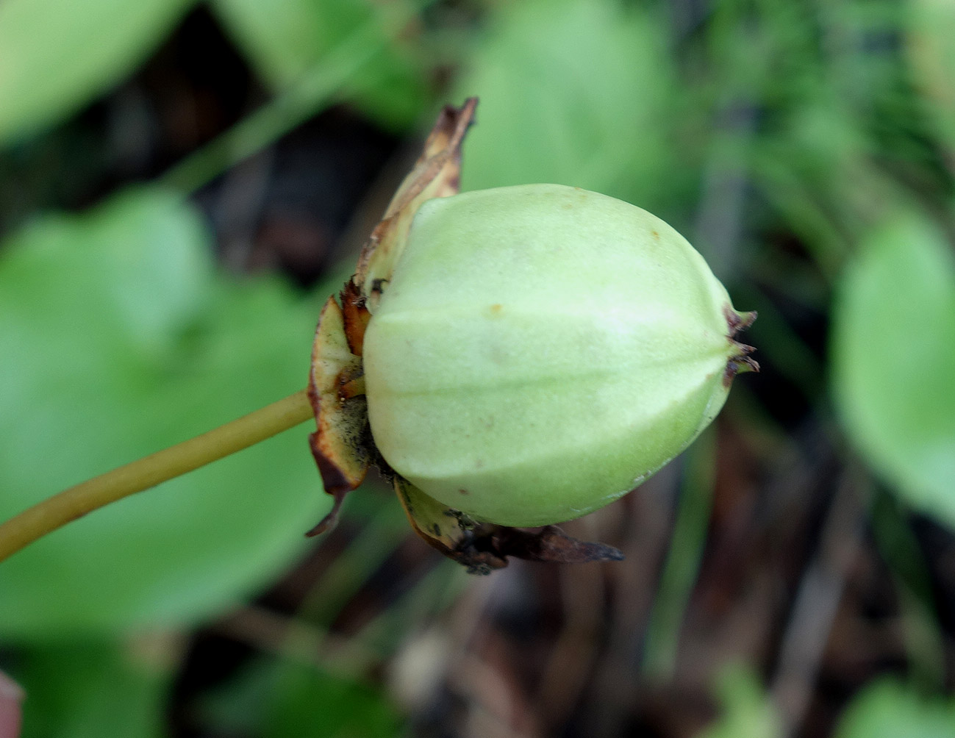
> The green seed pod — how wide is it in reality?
About 1.6cm.
